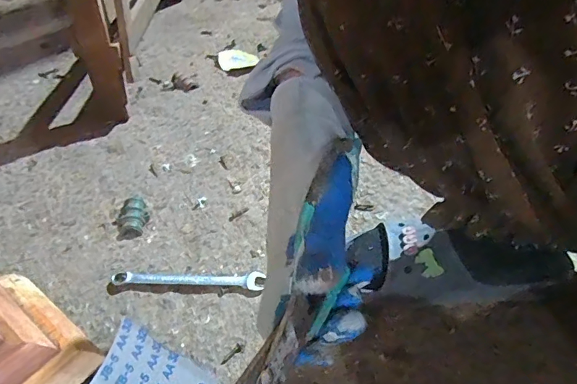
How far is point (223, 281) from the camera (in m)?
0.493
